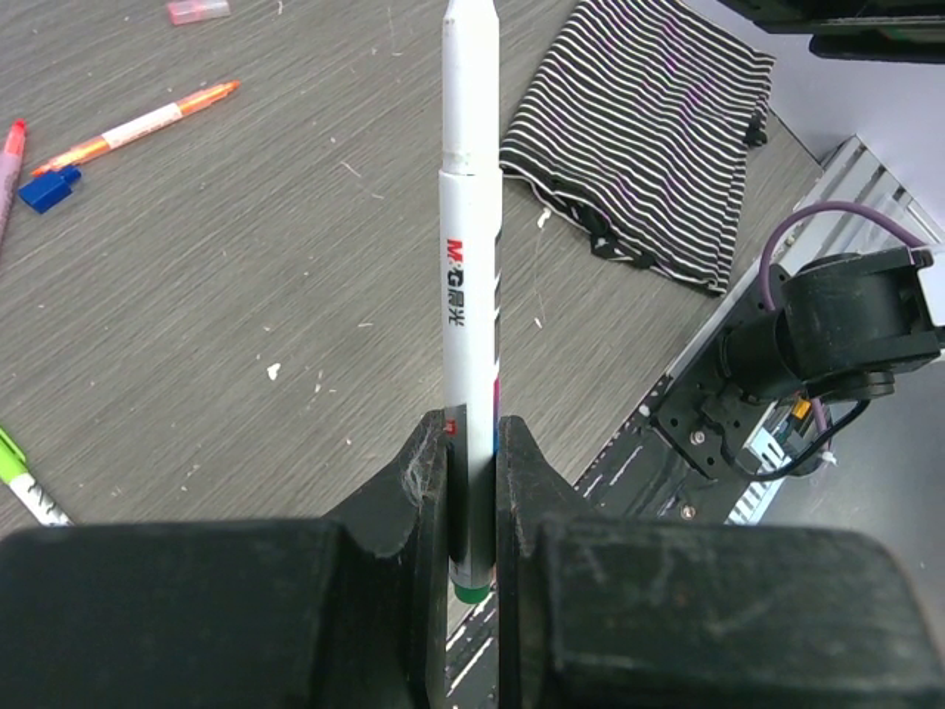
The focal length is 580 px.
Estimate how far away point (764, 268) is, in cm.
48.4
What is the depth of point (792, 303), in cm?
36.6
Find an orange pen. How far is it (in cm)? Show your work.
Position in the image: (169, 114)
Edge pixels: (33, 174), (238, 83)
Size in the image = sqrt((238 - 33)^2 + (174 - 83)^2) = 224 px
Actual size: about 13.7 cm
Distance from the camera = focal length * actual size / size in the image = 580 * 13.7 / 224 = 35.5 cm
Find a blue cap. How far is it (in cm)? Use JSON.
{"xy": [47, 191], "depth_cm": 32.9}
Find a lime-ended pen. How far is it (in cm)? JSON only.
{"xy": [47, 513], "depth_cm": 29.3}
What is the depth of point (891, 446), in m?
0.51
